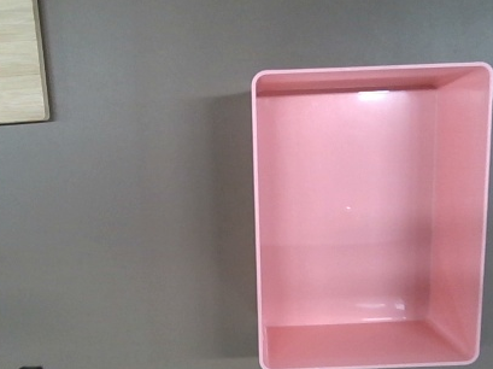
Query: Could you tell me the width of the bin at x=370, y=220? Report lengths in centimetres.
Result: 25.4 cm.
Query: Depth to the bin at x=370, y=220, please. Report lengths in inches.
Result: 23.0 in.
